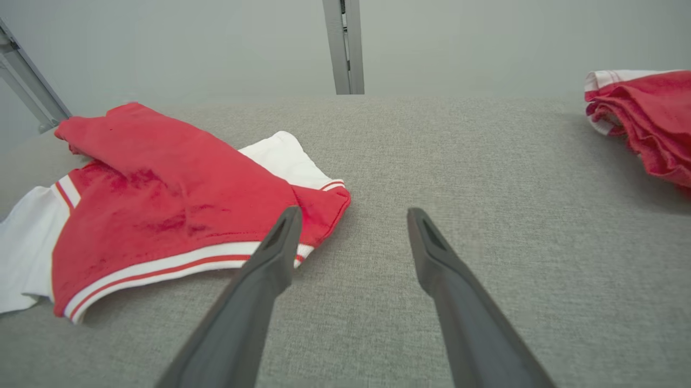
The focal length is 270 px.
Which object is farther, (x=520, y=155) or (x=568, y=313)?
(x=520, y=155)

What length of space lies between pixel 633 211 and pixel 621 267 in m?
0.056

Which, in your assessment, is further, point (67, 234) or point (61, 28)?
point (61, 28)

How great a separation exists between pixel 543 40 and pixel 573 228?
566mm

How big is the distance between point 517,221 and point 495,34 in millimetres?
549

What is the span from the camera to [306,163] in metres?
0.241

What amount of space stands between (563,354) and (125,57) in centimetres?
104.4

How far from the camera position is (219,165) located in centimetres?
20.2

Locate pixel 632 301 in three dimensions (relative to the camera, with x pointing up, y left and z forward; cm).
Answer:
(-5.7, -15.4, 13.4)

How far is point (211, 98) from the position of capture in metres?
0.763

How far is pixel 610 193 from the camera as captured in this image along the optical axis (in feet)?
0.617

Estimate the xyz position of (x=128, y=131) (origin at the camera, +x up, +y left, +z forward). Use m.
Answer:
(0.063, 0.217, 0.262)

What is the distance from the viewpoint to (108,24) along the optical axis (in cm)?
66.5

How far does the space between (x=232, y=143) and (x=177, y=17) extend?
58.1 centimetres

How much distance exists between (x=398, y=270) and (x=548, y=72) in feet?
2.182

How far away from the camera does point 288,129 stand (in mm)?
303

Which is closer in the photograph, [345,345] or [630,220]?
[345,345]

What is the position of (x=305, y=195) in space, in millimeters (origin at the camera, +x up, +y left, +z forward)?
(-1, 26, 180)

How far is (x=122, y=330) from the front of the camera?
15.7 cm

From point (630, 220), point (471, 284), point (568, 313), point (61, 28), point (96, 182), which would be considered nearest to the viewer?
point (471, 284)

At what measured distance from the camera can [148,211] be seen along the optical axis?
0.615 feet

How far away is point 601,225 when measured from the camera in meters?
0.169

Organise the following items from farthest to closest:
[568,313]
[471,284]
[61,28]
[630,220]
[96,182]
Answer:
[61,28] > [96,182] > [630,220] > [568,313] > [471,284]
